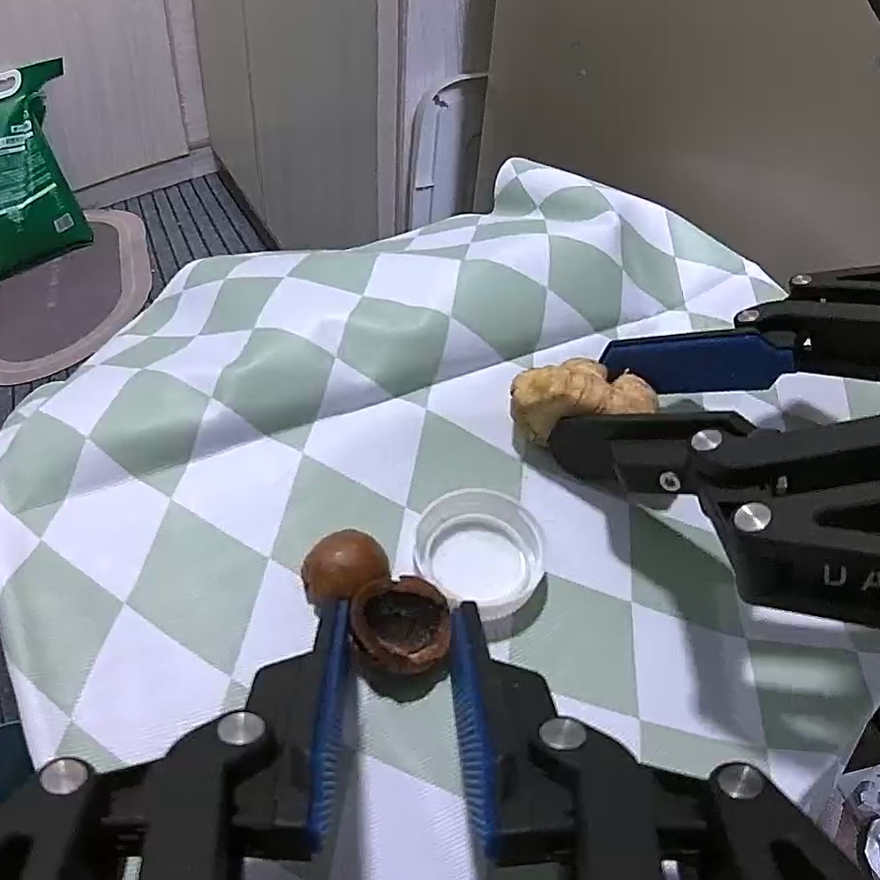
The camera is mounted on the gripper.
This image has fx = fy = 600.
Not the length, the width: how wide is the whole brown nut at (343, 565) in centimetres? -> approx. 1.9 centimeters
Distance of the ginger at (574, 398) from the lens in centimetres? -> approx. 14.4 centimeters
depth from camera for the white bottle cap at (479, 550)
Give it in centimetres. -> approx. 13.7 centimeters
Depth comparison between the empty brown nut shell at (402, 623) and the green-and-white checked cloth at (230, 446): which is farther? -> the green-and-white checked cloth
